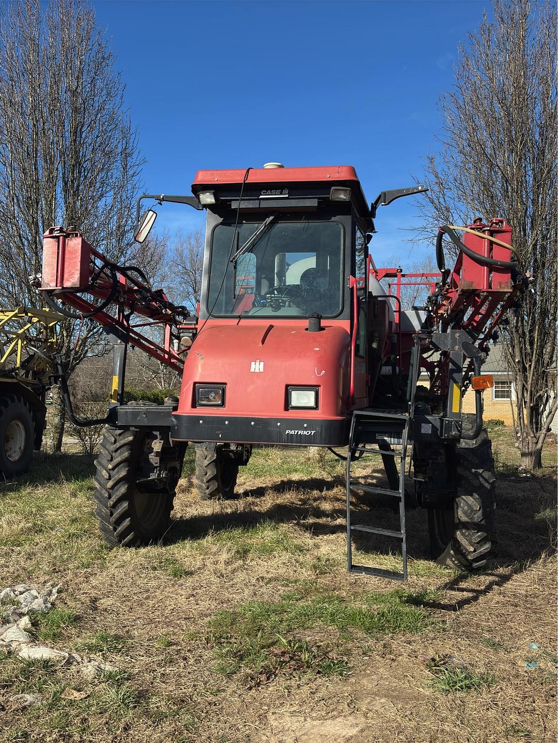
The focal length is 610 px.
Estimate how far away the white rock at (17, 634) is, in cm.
359.0
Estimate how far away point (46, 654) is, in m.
3.344
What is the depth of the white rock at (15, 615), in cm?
389.1
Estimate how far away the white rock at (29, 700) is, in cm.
290.6
